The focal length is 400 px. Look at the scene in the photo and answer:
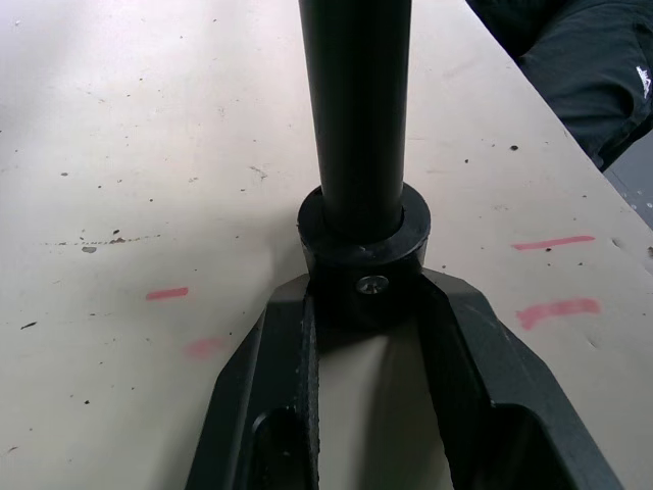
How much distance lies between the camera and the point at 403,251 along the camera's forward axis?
0.078 meters

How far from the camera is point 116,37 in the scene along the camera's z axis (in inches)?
7.96

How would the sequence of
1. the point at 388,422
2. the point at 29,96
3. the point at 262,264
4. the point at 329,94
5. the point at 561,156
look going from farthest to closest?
the point at 29,96
the point at 561,156
the point at 262,264
the point at 388,422
the point at 329,94

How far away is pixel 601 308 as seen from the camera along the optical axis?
0.102 m

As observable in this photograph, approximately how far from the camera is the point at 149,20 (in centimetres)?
21.1

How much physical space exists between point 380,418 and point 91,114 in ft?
0.524

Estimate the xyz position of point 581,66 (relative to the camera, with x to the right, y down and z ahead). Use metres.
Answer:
(0.296, -0.206, 0.459)

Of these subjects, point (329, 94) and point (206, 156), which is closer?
point (329, 94)

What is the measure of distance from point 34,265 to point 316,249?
0.093 metres

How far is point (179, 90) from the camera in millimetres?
171

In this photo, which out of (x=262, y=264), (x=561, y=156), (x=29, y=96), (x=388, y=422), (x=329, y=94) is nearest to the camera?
(x=329, y=94)

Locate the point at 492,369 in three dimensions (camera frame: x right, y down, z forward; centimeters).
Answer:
(2.6, 1.9, 6.2)

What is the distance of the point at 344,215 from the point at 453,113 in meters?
0.099

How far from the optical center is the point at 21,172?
0.145 metres

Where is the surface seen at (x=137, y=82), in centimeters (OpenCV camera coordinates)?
(-8.3, -7.2, 17.6)

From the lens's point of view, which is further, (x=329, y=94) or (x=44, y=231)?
(x=44, y=231)

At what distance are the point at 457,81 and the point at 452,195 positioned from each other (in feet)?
0.218

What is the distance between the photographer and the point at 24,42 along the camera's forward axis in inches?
7.85

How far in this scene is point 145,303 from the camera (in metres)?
0.109

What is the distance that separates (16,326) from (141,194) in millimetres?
52

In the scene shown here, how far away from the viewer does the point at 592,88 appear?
446 millimetres

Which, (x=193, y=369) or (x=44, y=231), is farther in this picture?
(x=44, y=231)
